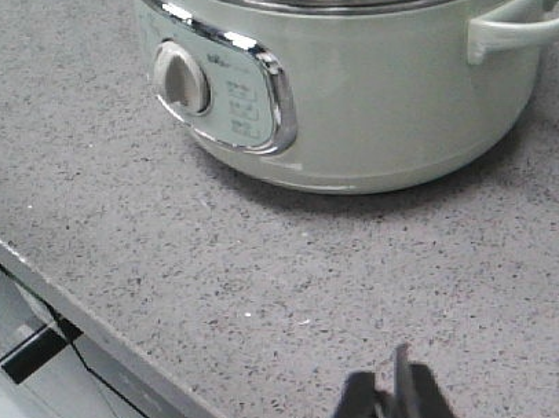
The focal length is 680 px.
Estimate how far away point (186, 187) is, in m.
0.425
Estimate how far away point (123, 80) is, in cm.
50.0
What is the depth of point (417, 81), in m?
0.341
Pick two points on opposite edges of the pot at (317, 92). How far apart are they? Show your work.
Physical span ≈ 22.4 cm
Edge pixels: (145, 57), (539, 57)
Span in pixels = 539 − 145 = 394 px
